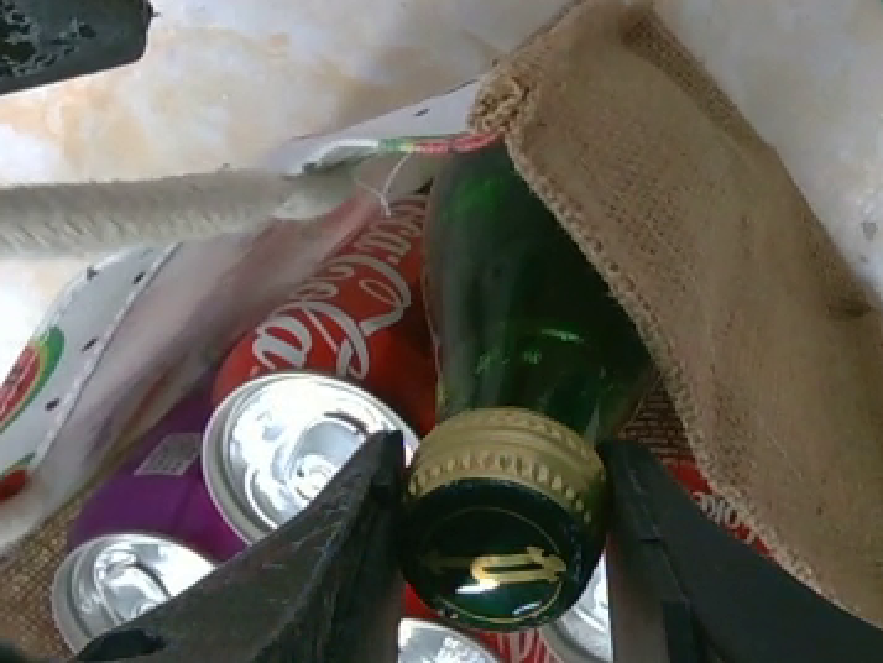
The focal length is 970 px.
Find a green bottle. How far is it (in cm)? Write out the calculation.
Pixel: (547, 369)
Edges: (442, 383), (639, 398)
Span in the image = √((639 - 442)² + (398 - 383)²) = 198 px
Physical span ≈ 3.2 cm
Depth = focal length · physical span / span in the image = 970 · 3.2 / 198 = 15.7 cm
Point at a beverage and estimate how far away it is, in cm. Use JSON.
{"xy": [119, 575], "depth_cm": 23.3}
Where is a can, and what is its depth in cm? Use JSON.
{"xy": [278, 439], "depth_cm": 21.2}
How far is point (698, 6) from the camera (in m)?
0.274
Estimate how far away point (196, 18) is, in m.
0.293
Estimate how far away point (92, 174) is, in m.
0.319
